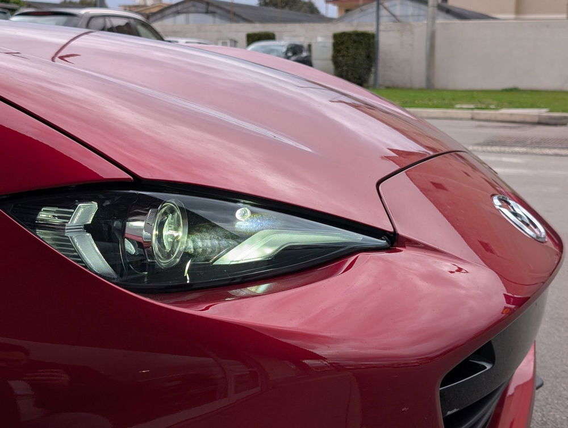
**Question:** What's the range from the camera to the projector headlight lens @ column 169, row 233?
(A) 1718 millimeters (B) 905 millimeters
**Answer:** B

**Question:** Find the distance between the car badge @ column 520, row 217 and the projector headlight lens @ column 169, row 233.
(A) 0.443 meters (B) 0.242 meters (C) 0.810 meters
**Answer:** A

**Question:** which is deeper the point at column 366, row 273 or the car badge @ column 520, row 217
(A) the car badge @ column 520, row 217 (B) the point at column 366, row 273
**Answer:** A

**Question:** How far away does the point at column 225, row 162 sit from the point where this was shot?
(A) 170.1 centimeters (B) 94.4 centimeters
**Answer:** B

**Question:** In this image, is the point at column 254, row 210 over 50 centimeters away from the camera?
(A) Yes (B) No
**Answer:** A

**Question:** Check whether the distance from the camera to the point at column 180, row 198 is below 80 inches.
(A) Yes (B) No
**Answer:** A

